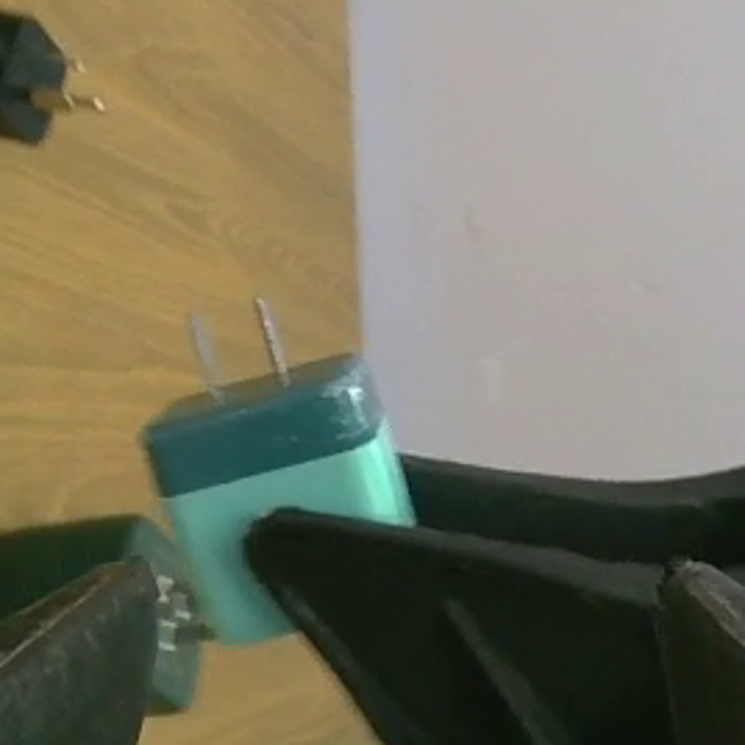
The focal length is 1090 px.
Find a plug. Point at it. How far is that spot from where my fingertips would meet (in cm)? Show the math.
Where the fingertips would meet: at (407, 584), depth ≈ 14.9 cm
Plug: at (296, 437), depth ≈ 19.2 cm
Ahead = object depth − fingertip depth = 19.2 − 14.9 = 4.3 cm
Right of the fingertips ≈ -2.1 cm
Down from the fingertips ≈ -2.1 cm
Distance = √(ahead² + right² + down²) = √(4.3² + (-2.1)² + (-2.1)²) = 5.2 cm
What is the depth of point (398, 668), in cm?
19.7
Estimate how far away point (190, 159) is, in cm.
53.2
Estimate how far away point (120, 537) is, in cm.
35.4
